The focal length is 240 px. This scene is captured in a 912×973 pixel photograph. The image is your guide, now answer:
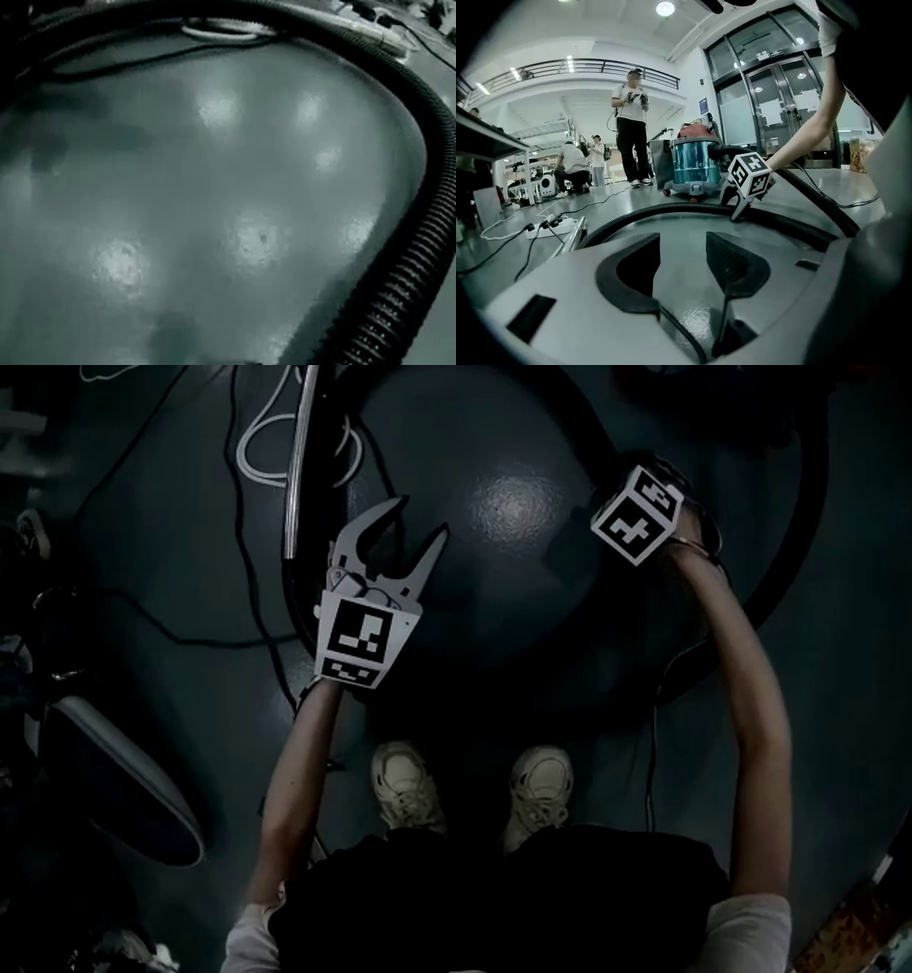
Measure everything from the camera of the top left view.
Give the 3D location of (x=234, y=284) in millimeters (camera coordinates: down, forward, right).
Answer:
(57, 129, 1)

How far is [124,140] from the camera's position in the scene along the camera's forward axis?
0.199 meters

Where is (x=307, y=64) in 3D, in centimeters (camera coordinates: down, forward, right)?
(-15.8, 30.0, 9.2)

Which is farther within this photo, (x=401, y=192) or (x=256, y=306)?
(x=401, y=192)

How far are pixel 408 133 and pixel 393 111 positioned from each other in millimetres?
42

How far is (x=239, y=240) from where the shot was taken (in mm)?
146

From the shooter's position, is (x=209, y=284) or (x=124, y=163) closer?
(x=209, y=284)

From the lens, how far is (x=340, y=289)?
125mm

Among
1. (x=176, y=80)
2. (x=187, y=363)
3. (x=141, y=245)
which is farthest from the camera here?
(x=176, y=80)

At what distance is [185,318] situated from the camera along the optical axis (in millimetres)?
119

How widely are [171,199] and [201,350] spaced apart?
9.4 centimetres

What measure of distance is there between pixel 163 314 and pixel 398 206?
194 mm

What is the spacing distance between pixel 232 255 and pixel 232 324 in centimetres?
4.0

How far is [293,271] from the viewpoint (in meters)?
0.133

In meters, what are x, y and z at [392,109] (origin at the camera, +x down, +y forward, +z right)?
(-0.110, 0.264, 0.200)

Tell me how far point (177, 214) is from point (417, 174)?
0.224 metres

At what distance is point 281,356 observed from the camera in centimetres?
10.4

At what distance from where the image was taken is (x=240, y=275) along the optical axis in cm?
13.3

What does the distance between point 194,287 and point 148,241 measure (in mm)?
40

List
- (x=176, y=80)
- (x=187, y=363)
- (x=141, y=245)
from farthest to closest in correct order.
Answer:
(x=176, y=80), (x=141, y=245), (x=187, y=363)

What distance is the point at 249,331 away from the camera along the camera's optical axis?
0.371ft

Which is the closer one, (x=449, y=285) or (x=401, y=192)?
(x=449, y=285)

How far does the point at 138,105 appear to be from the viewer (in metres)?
0.226
